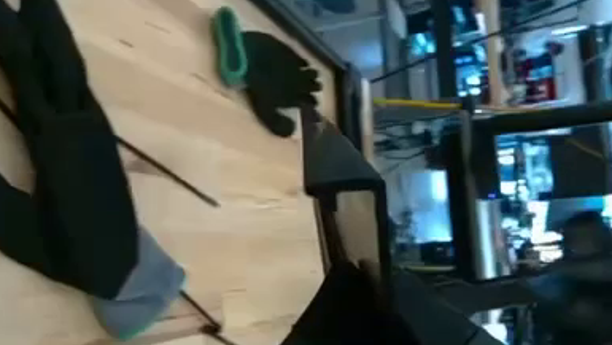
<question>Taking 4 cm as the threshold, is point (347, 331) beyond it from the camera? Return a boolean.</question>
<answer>True</answer>
